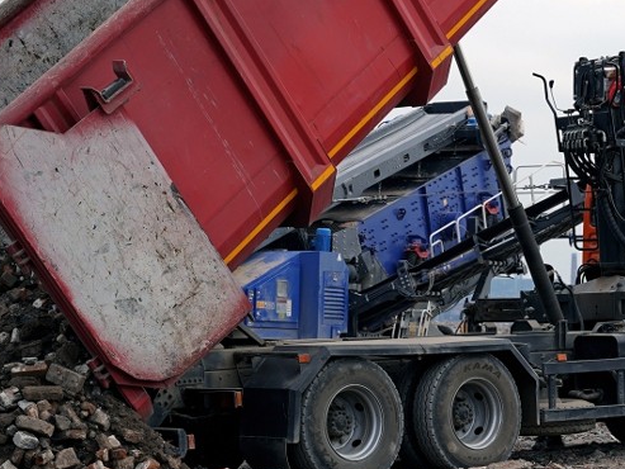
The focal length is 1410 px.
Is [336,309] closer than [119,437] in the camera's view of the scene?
No

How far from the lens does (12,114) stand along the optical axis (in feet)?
24.0

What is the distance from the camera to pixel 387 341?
9712 mm

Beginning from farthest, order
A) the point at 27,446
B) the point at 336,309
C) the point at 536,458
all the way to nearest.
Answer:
the point at 336,309 → the point at 536,458 → the point at 27,446

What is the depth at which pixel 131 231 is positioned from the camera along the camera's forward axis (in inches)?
299

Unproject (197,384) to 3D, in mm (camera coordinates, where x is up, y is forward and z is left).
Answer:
(-901, 8534, 691)

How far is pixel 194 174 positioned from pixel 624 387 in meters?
4.73

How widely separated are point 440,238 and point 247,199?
8.90 metres

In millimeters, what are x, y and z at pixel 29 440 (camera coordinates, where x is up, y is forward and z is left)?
(-1061, 7365, 1455)

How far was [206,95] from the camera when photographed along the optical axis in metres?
8.03

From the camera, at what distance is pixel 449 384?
973cm

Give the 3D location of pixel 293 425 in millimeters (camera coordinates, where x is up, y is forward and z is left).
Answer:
(-1163, 8649, 115)

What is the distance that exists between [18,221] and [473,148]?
1058 cm

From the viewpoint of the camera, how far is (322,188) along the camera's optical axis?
8594mm

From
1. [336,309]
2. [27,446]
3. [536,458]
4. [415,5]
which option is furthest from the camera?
[336,309]

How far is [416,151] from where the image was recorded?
1693cm

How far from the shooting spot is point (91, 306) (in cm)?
746

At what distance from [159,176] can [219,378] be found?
5.35 ft

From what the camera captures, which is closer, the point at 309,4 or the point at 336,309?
the point at 309,4

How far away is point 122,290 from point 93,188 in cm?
57

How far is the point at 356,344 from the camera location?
30.9 ft

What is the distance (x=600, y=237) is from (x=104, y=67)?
5.85m

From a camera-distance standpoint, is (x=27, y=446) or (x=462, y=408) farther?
(x=462, y=408)
